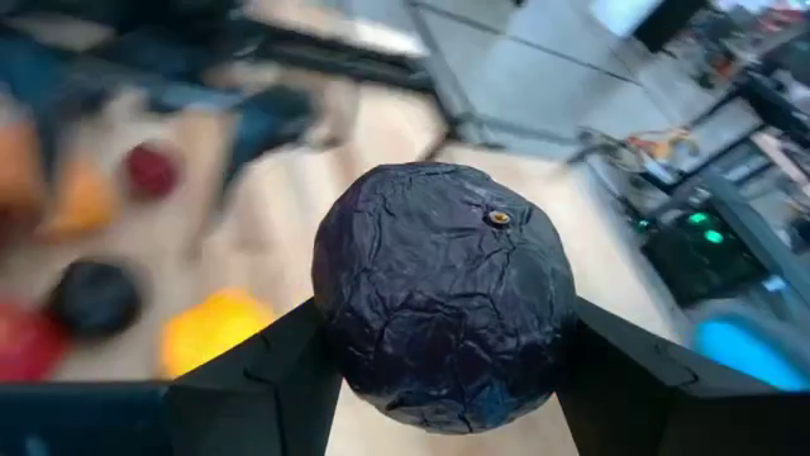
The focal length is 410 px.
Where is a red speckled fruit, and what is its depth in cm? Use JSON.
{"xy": [153, 171], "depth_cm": 34.4}
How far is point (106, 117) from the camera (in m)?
0.394
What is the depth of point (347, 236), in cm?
8.3
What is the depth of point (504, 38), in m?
3.387
